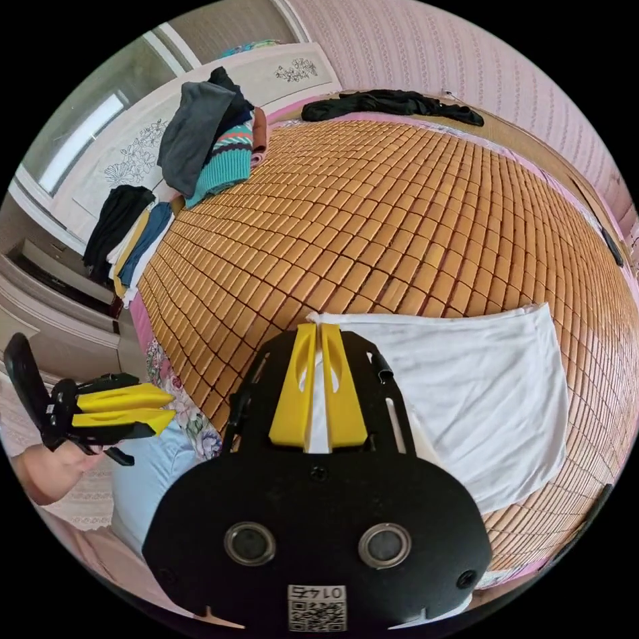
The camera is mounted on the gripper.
**Question:** What's the length of the vector from the spot at (224, 218) to the spot at (370, 491)?
A. 341mm
B. 226mm
**Answer:** A

**Question:** From the camera's viewpoint, is the spot at (200, 197) closer in than the spot at (384, 273)?
A. Yes
B. No
**Answer:** B

**Question:** Give the depth of the spot at (160, 273) relative to the camera.
A. 267mm
B. 543mm
**Answer:** A

**Question:** How far does the camera sit from the spot at (370, 491)?
A. 37mm
B. 76mm
**Answer:** A

**Question:** how far away is the spot at (224, 218) from the camera in this shot
A. 455mm
B. 254mm
**Answer:** B

**Question:** how far is it the spot at (253, 208) to the spot at (384, 273)
A. 52mm
B. 211mm
C. 83mm
D. 132mm
**Answer:** B

